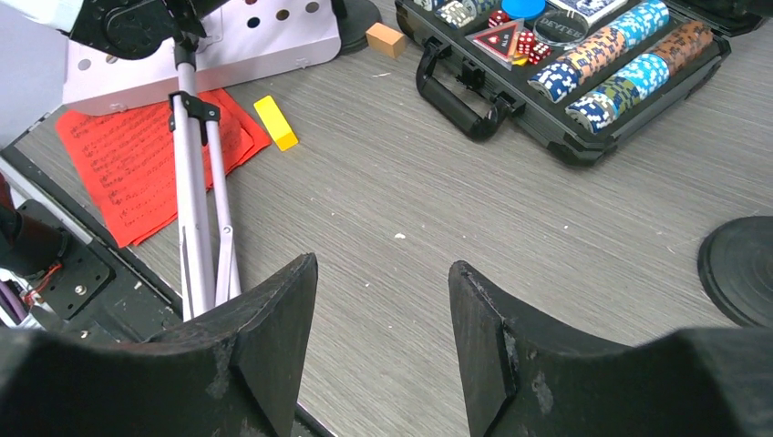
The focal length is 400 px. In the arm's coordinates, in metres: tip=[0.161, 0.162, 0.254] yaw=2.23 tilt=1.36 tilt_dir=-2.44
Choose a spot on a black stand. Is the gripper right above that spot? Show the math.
Black stand: at (736, 249)
Going straight down, the gripper lands at: (430, 356)
Offset right in the picture ≈ 0.279 m
Offset up in the picture ≈ 0.084 m
Picture right, in the arm's axes = (cos(yaw), sin(yaw)) = (cos(2.23), sin(2.23)) = (-0.612, 0.790)
Picture up, in the arm's axes = (-sin(yaw), cos(yaw)) = (-0.790, -0.612)
Move = offset right × picture right + offset up × picture up = 0.279 × (-0.612, 0.790) + 0.084 × (-0.790, -0.612) = (-0.237, 0.169) m
New position = tip + move = (0.161, 0.162) + (-0.237, 0.169) = (-0.076, 0.331) m
Length of the move = √((-0.237)² + 0.169²) = 0.291 m
Lined up (within 0.02 m)? 0.291 ≥ 0.02, so no
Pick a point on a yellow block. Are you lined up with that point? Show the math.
Yellow block: at (274, 122)
Going straight down, the gripper lands at: (430, 356)
Offset right in the picture ≈ -0.181 m
Offset up in the picture ≈ 0.278 m
Picture right, in the arm's axes = (cos(yaw), sin(yaw)) = (cos(2.23), sin(2.23)) = (-0.612, 0.790)
Picture up, in the arm's axes = (-sin(yaw), cos(yaw)) = (-0.790, -0.612)
Move = offset right × picture right + offset up × picture up = -0.181 × (-0.612, 0.790) + 0.278 × (-0.790, -0.612) = (-0.109, -0.313) m
New position = tip + move = (0.161, 0.162) + (-0.109, -0.313) = (0.052, -0.151) m
Length of the move = √((-0.109)² + (-0.313)²) = 0.331 m
Lined up (within 0.02 m)? 0.331 ≥ 0.02, so no
